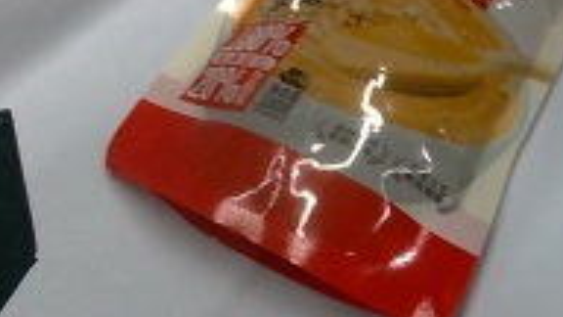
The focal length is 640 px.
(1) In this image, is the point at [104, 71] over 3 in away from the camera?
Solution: Yep
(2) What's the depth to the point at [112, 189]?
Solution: Around 0.159 m
